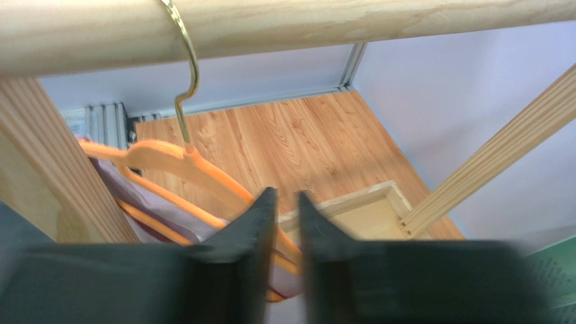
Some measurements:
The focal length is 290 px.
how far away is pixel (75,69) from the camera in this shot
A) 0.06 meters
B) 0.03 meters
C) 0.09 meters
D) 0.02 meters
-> C
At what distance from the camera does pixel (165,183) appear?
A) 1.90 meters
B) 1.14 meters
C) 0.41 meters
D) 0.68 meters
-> D
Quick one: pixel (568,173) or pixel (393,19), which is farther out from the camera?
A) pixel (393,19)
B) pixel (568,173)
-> B
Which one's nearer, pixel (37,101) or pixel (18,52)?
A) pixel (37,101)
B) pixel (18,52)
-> B
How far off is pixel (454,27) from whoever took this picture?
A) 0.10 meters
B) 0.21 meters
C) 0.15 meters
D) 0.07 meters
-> C
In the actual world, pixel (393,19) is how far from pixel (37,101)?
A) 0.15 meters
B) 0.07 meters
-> A
